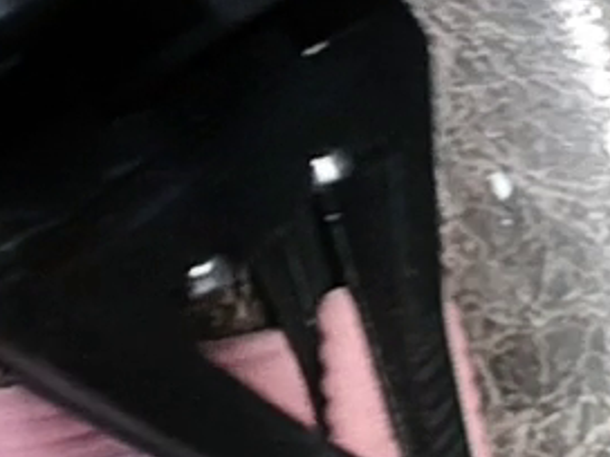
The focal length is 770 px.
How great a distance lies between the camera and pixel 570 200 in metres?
0.14

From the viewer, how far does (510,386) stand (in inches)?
5.31

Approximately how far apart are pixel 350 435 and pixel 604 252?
0.06 metres

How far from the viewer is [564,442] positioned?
132 millimetres

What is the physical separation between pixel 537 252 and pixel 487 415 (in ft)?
0.10

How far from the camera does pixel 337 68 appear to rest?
0.291 feet

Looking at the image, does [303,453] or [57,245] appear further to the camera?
[303,453]

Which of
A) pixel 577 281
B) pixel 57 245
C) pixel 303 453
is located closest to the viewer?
pixel 57 245

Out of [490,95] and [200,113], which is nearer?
[200,113]

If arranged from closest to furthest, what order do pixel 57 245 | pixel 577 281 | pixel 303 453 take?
pixel 57 245 < pixel 303 453 < pixel 577 281

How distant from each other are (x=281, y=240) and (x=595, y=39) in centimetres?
7.3

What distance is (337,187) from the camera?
105 millimetres

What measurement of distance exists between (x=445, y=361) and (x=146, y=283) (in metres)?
0.05

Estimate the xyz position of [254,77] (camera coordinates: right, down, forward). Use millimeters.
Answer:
(-6, -16, 82)

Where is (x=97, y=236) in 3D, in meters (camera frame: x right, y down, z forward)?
(-0.019, 0.001, 0.069)

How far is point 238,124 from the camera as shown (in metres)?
0.08

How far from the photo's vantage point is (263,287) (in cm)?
12.7

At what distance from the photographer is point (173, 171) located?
75 mm

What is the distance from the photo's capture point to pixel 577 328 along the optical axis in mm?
134

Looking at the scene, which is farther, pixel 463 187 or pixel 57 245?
pixel 463 187

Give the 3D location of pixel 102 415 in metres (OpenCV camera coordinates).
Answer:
(-0.021, 0.019, 0.076)

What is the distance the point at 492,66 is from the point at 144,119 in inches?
3.48
